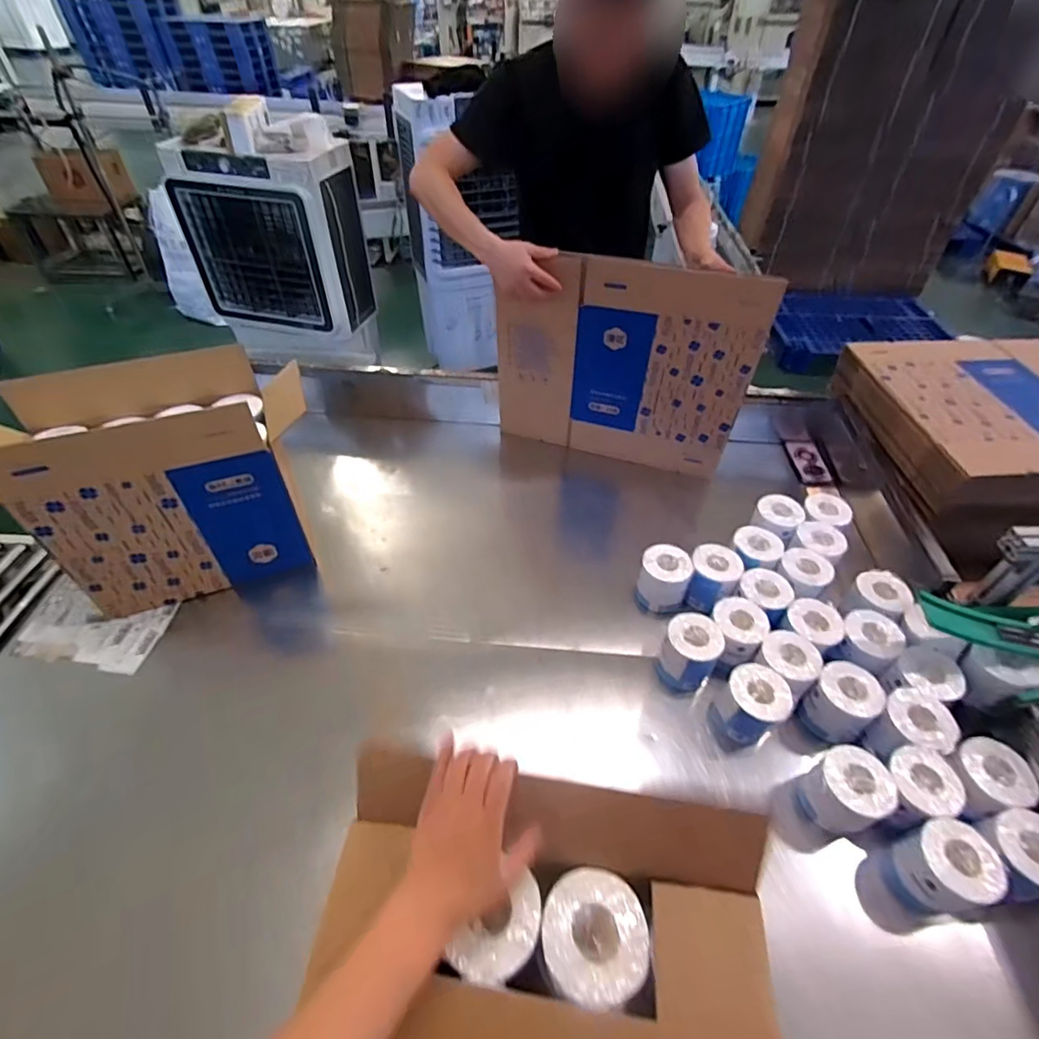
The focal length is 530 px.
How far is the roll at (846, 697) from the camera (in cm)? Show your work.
Opposite edges: (866, 670), (818, 740)
True size ~ 14.8 cm
Size in pixels = sqrt((866 - 818)**2 + (740 - 670)**2) = 85 px
Distance from the camera = focal length * true size / size in pixels = 530 * 14.8 / 85 = 92.3 cm
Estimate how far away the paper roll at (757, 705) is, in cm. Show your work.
Opposite edges: (714, 732), (783, 678)
True size ~ 15.1 cm
Size in pixels = sqrt((783 - 714)**2 + (732 - 678)**2) = 88 px
Distance from the camera = focal length * true size / size in pixels = 530 * 15.1 / 88 = 90.9 cm
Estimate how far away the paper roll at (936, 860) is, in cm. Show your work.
Opposite edges: (882, 869), (1006, 870)
True size ~ 18.1 cm
Size in pixels = sqrt((1006 - 882)**2 + (870 - 869)**2) = 124 px
Distance from the camera = focal length * true size / size in pixels = 530 * 18.1 / 124 = 77.4 cm
